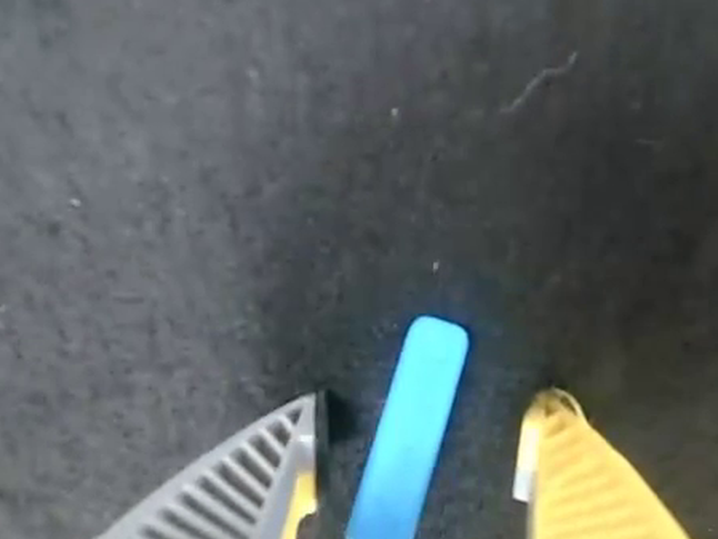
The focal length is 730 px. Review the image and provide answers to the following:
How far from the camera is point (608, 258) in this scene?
0.099 m

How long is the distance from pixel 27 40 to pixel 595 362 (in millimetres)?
86

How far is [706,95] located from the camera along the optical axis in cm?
8.9

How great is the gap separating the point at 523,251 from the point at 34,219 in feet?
0.214

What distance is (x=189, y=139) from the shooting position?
0.092m

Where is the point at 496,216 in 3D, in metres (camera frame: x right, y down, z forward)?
(0.018, -0.007, 0.097)

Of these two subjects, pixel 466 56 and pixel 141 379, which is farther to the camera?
pixel 141 379

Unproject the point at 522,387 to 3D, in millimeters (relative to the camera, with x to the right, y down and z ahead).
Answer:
(25, 18, 109)

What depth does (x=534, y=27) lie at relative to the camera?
0.086 meters

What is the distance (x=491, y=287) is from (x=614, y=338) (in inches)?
0.80

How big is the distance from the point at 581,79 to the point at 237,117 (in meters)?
0.042

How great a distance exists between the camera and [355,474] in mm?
117

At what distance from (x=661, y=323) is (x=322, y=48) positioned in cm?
6.1

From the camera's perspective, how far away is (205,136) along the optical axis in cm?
9.1

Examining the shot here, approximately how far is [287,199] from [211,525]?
0.042 m

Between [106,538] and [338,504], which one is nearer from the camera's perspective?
[106,538]

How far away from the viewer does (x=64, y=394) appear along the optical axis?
0.110 meters

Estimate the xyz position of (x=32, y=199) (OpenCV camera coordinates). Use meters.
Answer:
(-0.042, -0.009, 0.095)

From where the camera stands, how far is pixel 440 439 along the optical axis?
0.349 ft

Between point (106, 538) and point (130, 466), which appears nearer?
point (106, 538)

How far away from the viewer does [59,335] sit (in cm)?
10.5
